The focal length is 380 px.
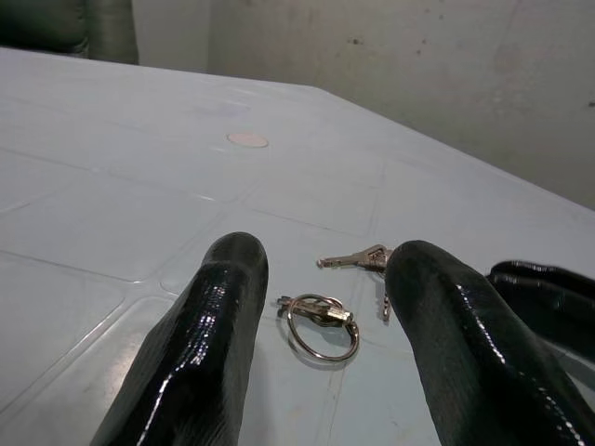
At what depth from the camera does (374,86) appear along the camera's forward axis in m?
0.952

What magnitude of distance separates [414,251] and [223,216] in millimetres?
195

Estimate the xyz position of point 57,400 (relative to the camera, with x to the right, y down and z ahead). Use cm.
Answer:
(-8.7, 6.4, 13.3)

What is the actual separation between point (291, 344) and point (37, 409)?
0.099 meters

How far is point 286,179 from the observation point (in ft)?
1.181

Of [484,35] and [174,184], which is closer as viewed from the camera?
[174,184]

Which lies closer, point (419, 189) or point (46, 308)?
point (46, 308)

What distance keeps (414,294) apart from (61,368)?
136 mm

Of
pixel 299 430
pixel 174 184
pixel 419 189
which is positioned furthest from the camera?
pixel 419 189

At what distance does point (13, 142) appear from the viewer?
30.7 cm

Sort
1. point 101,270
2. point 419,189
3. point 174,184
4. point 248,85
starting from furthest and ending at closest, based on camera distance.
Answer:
point 248,85 → point 419,189 → point 174,184 → point 101,270

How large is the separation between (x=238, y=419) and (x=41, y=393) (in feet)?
0.340

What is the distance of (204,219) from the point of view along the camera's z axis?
0.861ft

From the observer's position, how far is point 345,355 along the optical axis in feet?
0.575

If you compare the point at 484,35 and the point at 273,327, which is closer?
the point at 273,327

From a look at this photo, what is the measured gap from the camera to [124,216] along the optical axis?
24.4cm

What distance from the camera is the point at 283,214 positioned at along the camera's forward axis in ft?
0.967

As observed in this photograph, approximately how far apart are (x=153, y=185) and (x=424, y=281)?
255 mm

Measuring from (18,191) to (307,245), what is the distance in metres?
0.194

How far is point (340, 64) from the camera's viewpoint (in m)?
1.017

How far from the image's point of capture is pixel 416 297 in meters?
0.087

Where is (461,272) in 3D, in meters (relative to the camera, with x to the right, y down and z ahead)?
(0.033, 0.011, 0.078)

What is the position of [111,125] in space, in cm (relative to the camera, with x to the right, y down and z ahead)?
(-19.8, -10.0, 39.0)
